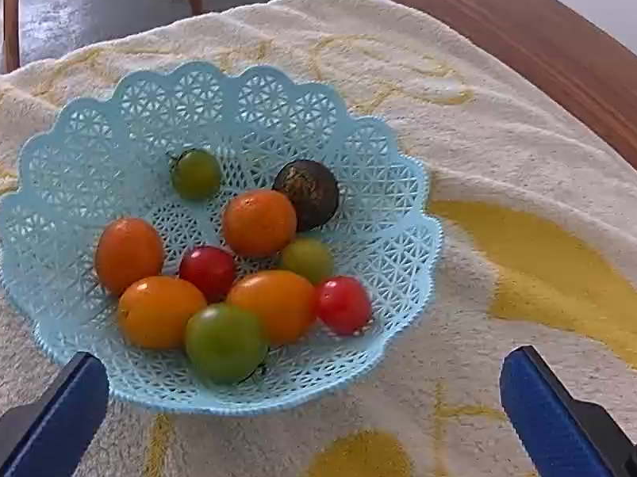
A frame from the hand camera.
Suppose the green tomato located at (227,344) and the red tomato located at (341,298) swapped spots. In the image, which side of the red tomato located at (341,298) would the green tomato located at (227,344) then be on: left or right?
right
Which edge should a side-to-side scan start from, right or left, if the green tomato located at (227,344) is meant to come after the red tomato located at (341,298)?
right
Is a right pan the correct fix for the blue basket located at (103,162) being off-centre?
no
